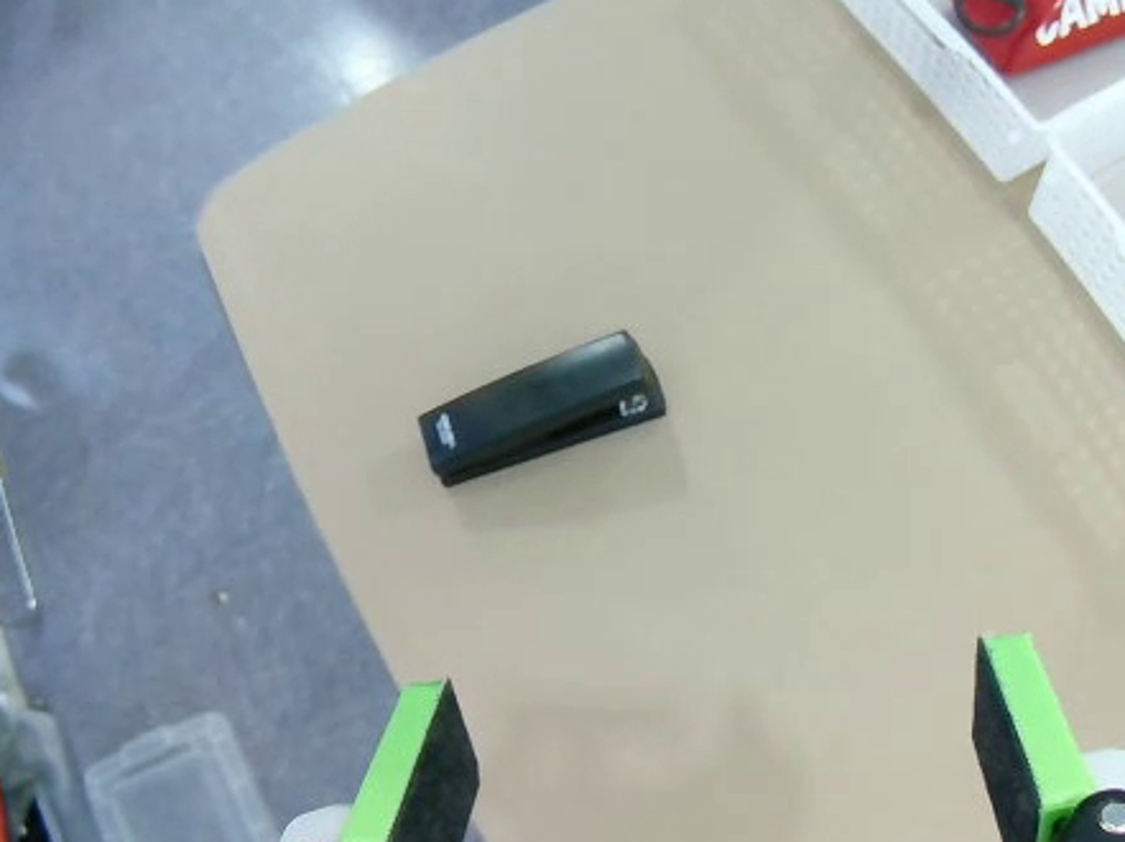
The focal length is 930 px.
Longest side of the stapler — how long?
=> That's around 0.115 m.
